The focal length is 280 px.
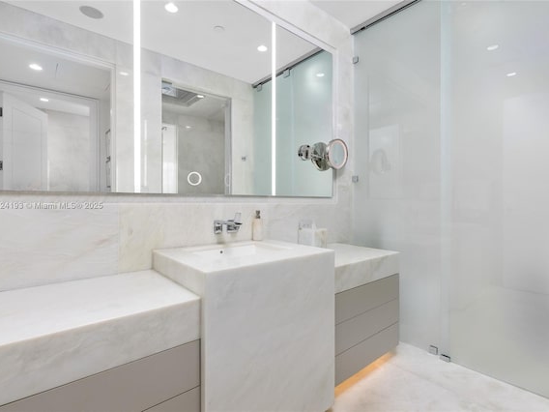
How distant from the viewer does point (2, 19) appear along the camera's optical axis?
1083 mm

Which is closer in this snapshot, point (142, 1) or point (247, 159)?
point (142, 1)

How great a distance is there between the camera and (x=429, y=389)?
1.52 metres

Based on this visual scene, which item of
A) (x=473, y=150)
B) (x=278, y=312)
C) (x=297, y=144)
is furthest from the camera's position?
(x=297, y=144)

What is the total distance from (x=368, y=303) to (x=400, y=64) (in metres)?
1.66

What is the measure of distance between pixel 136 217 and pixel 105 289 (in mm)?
365

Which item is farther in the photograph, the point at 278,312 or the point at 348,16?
the point at 348,16

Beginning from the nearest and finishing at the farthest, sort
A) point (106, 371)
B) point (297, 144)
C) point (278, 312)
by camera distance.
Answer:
point (106, 371), point (278, 312), point (297, 144)

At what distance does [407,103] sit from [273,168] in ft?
3.47

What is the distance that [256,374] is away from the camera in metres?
1.05

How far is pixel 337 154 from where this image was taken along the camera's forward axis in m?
2.14

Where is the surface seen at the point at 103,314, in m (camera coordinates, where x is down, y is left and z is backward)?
(0.30, 0.48, -0.82)

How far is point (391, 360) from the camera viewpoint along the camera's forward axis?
1812 millimetres

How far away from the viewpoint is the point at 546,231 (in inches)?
55.0

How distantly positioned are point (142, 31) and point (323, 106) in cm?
127

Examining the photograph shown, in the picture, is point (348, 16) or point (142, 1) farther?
point (348, 16)

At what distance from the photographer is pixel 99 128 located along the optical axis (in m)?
1.24

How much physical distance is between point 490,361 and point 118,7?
2.66 meters

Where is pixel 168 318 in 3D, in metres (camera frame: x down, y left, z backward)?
(0.34, 0.32, -0.88)

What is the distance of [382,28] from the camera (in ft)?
6.85

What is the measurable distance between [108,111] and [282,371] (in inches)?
51.7

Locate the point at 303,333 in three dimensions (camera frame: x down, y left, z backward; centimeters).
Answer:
(54, -13, -119)

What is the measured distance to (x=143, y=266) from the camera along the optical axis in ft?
4.36
